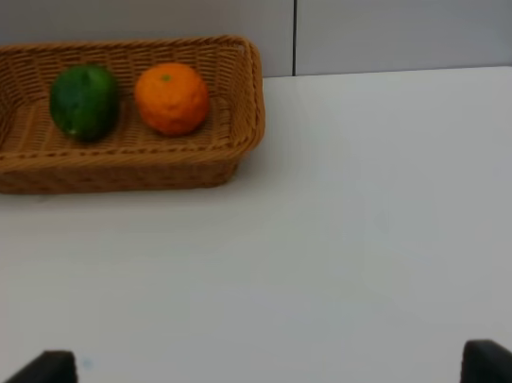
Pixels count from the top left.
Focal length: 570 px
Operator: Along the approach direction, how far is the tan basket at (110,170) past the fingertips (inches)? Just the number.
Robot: 15.4
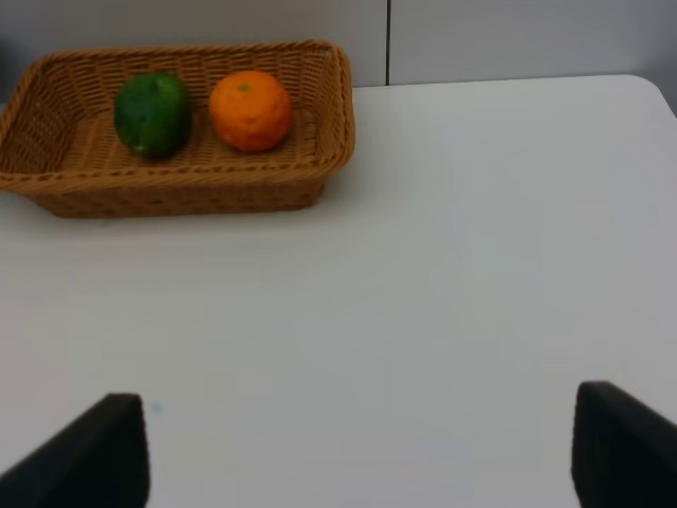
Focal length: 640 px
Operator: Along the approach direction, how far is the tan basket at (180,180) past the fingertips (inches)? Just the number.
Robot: 14.6
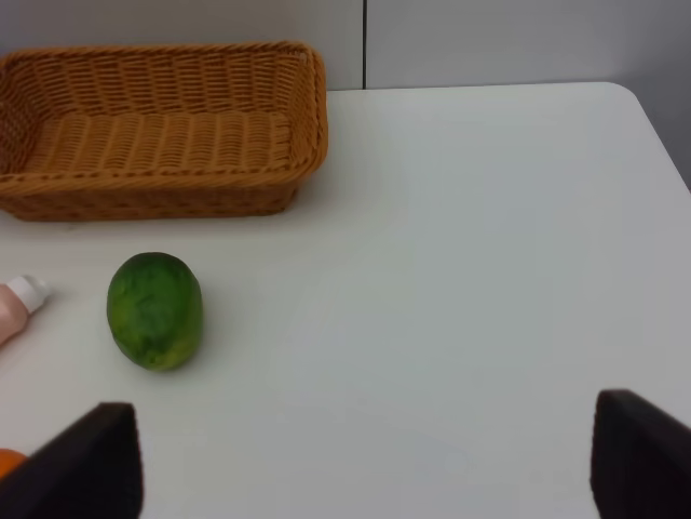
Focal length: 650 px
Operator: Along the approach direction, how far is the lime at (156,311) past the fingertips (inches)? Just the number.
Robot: 10.7
